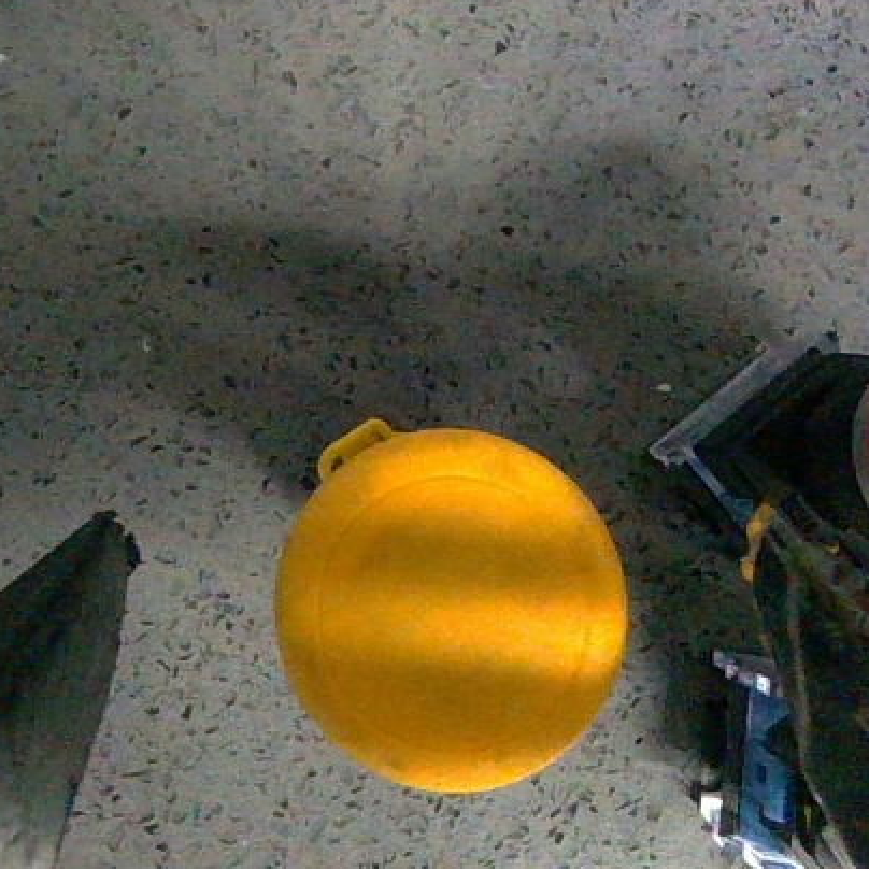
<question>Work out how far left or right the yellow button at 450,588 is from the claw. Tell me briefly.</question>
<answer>0.1 cm right, approximately.</answer>
